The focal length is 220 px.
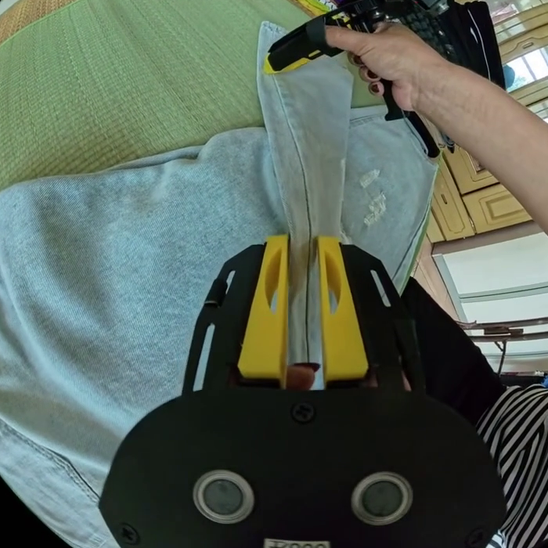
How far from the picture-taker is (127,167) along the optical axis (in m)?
0.157

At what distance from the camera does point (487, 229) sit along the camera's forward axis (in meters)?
1.323

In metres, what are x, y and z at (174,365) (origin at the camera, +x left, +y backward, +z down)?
(0.079, -0.161, 0.073)

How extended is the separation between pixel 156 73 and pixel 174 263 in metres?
0.225

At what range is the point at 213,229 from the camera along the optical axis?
18.7cm

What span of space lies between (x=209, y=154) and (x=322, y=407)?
212 millimetres

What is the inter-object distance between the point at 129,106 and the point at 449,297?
9.644 ft

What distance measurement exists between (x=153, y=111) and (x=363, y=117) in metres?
0.365

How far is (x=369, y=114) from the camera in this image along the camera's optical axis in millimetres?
341

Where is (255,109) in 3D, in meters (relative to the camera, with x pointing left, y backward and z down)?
(0.029, -0.227, -0.202)

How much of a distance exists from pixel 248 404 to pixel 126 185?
0.188 m

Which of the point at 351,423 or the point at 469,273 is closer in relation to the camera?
the point at 351,423

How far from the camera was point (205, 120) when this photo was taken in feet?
0.643

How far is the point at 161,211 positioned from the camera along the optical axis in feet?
0.551

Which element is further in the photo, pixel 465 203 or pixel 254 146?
pixel 465 203

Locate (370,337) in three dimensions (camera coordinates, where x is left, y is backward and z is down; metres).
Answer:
(-0.033, -0.071, 0.023)

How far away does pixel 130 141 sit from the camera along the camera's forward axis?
0.158 m

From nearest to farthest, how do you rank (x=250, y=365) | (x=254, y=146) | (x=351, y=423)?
1. (x=351, y=423)
2. (x=250, y=365)
3. (x=254, y=146)

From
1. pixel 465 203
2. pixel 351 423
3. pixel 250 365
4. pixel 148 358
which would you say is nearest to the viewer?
pixel 351 423

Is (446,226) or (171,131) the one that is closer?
(171,131)

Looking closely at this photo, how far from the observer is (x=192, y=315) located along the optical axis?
172mm

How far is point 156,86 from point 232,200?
0.544ft

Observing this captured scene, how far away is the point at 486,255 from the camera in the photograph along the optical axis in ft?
4.566
